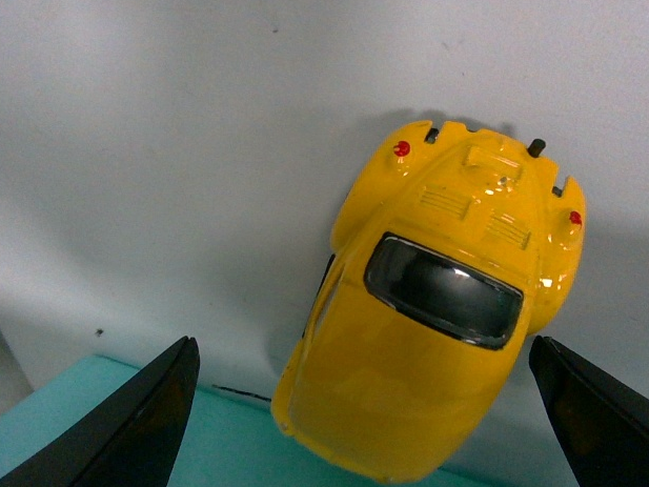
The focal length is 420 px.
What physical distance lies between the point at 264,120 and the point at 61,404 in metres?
0.118

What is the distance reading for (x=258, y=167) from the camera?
107 millimetres

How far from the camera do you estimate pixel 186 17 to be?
0.312 ft

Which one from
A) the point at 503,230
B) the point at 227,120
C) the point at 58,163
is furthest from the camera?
the point at 58,163

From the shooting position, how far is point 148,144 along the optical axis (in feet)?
0.375

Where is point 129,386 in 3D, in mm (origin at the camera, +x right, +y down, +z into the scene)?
(-36, 27, 77)

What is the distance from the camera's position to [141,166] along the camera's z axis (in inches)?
4.67

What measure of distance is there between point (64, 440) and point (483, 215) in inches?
3.05

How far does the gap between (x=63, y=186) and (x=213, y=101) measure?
6.4cm

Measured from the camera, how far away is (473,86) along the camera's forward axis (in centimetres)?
8.4

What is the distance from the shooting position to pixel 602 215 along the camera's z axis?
87mm

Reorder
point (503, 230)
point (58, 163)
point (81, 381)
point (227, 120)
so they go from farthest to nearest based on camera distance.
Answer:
point (81, 381) → point (58, 163) → point (227, 120) → point (503, 230)

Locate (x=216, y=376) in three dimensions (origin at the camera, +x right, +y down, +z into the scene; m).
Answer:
(-0.040, 0.049, 0.153)

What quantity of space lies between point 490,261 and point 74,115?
0.116 m

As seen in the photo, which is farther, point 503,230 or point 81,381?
point 81,381

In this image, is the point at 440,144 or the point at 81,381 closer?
the point at 440,144

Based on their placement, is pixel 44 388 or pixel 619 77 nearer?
pixel 619 77

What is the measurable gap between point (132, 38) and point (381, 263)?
83mm

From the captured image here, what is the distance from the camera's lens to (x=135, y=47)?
0.335 ft

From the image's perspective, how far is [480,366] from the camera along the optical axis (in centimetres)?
7.2

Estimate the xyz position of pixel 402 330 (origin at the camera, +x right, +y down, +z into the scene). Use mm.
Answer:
(13, 15, 71)

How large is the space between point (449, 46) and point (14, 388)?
0.758ft

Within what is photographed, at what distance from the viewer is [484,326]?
70mm
